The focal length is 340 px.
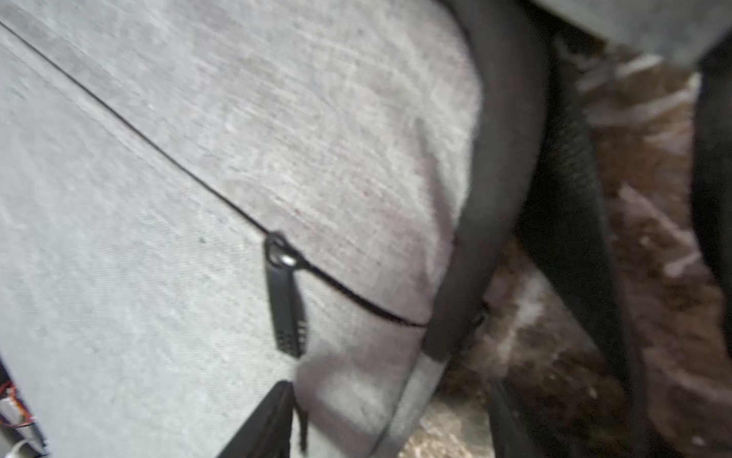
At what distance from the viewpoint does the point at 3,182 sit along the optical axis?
0.17 metres

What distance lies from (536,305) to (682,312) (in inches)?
1.18

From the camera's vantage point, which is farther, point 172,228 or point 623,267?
point 172,228

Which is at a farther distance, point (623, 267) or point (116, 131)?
point (116, 131)

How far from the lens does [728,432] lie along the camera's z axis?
0.07 m

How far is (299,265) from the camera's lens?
0.09 metres

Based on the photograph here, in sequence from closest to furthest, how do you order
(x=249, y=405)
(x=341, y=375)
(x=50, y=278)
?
(x=341, y=375) → (x=249, y=405) → (x=50, y=278)

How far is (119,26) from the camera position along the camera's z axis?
0.10 metres

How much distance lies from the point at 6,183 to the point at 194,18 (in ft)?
0.50

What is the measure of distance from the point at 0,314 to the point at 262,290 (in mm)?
226

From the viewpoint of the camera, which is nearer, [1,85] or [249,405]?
[249,405]

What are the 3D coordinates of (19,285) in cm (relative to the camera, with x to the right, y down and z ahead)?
(-17.8, 2.6, 19.2)

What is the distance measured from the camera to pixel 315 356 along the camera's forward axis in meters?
0.10

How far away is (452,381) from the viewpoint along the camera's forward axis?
0.11 meters

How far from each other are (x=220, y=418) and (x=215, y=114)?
0.09 meters

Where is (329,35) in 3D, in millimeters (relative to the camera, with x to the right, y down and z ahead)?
(-7, -35, 66)

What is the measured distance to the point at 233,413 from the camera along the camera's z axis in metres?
0.12

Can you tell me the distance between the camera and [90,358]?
16.4 centimetres

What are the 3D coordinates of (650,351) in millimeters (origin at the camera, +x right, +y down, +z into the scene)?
(66, 26, 77)

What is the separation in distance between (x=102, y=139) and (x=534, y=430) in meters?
0.14

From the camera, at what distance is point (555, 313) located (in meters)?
0.09

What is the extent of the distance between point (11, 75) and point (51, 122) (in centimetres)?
3.1

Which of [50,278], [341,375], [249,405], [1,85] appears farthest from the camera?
[50,278]
